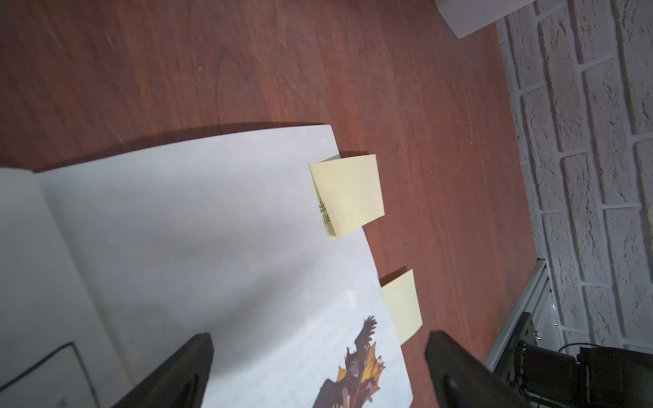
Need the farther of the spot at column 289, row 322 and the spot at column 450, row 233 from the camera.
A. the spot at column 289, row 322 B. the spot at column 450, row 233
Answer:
B
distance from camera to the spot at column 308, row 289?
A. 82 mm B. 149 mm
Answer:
B
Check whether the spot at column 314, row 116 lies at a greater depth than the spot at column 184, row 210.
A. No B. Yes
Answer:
B
